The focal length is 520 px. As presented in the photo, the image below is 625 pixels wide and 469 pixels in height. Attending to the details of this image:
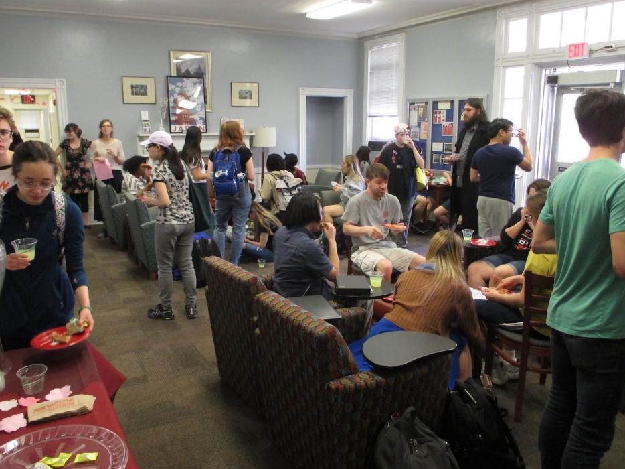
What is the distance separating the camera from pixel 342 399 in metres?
1.89

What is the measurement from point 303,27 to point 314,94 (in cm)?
121

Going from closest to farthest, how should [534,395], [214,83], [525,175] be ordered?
[534,395] < [525,175] < [214,83]

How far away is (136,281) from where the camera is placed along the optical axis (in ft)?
17.3

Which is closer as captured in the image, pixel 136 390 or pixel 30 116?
pixel 136 390

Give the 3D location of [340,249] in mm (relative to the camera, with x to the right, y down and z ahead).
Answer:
(335, 178, 6138)

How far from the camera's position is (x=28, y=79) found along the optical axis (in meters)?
7.38

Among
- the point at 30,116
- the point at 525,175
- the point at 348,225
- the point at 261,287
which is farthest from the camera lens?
the point at 30,116

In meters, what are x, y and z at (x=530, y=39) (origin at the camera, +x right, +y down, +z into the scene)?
(2.76, -2.45, 6.57)

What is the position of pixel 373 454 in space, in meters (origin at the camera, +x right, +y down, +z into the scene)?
(0.23, 0.82, 1.94)

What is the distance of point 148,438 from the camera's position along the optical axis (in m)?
2.65

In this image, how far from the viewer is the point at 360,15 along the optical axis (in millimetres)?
7862

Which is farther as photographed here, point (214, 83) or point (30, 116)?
point (30, 116)

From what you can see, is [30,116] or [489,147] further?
[30,116]

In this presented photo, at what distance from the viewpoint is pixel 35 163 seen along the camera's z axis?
5.84 feet

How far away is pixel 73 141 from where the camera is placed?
729 cm

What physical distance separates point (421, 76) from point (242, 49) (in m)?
3.03

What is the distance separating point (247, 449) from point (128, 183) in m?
4.71

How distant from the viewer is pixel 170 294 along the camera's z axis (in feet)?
13.8

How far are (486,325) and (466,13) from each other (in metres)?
5.87

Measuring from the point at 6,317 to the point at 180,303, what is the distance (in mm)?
2771

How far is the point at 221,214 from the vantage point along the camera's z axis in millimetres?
5044

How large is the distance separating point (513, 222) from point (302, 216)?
1.73m
